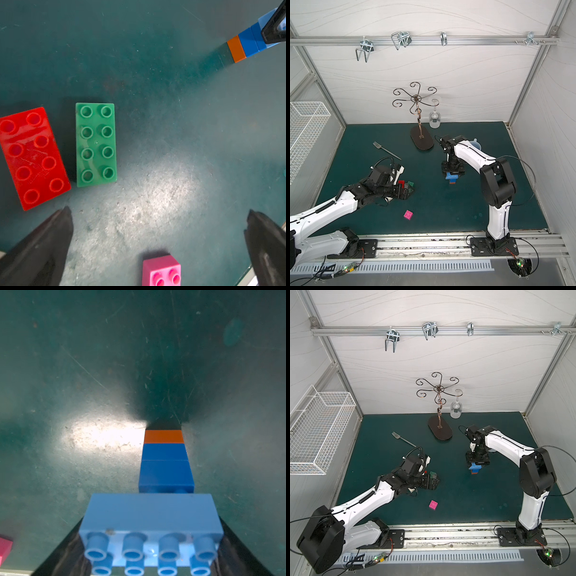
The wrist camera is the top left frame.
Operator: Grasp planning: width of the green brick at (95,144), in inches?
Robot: 1.2 in
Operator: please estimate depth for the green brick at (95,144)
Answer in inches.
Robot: 6.0 in
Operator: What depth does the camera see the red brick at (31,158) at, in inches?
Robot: 5.2 in
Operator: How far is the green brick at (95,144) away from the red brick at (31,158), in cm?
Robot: 4.4 cm
